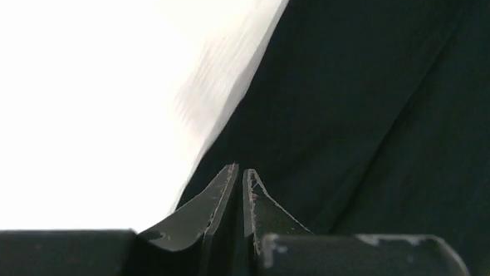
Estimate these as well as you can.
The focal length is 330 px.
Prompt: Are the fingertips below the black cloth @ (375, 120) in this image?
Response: Yes

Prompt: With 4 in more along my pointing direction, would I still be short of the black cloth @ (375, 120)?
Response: No

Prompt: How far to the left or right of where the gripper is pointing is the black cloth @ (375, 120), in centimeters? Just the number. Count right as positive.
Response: 8.7

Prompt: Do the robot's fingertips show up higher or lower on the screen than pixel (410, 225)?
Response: Higher

